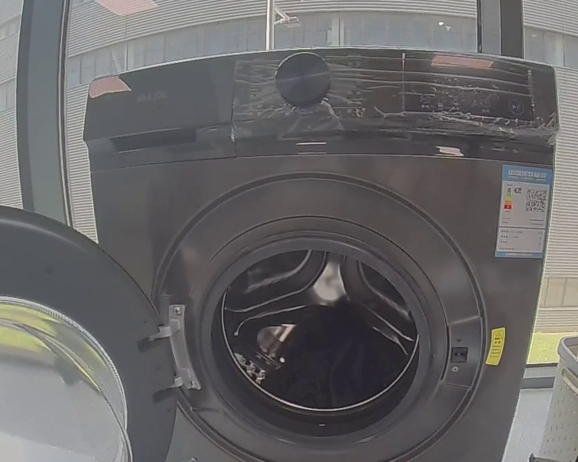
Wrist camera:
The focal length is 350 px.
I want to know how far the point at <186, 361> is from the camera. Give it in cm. 47.7 cm
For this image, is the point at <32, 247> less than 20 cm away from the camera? No
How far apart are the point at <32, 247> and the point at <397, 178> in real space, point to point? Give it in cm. 38.8 cm
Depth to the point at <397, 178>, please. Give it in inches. 14.9 in
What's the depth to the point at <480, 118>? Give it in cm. 34.1 cm
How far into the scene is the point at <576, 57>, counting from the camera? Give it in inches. 31.6 in
